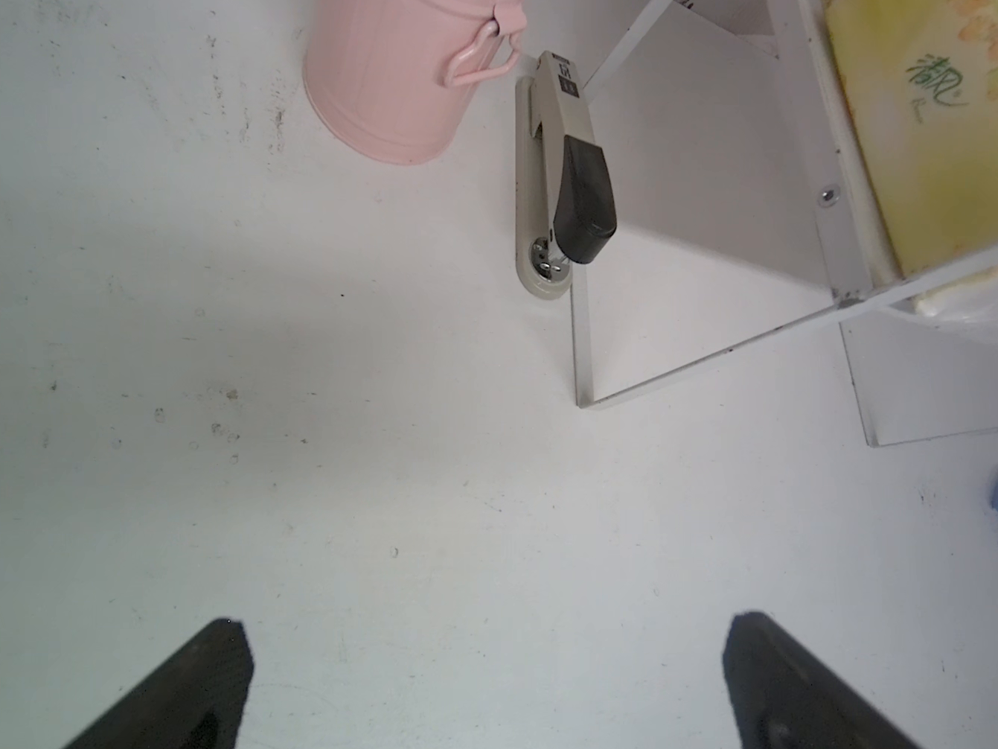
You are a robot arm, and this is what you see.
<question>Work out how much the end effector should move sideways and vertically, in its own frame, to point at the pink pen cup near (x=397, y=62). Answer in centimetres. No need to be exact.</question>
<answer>left by 4 centimetres and up by 10 centimetres</answer>
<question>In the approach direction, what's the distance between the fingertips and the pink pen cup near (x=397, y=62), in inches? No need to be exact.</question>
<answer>8 inches</answer>
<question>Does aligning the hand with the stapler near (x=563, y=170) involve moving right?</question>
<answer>yes</answer>
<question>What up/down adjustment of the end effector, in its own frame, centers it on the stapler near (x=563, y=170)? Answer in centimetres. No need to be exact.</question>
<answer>up by 5 centimetres</answer>
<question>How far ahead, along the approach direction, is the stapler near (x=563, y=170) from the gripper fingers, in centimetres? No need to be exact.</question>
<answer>23 centimetres</answer>
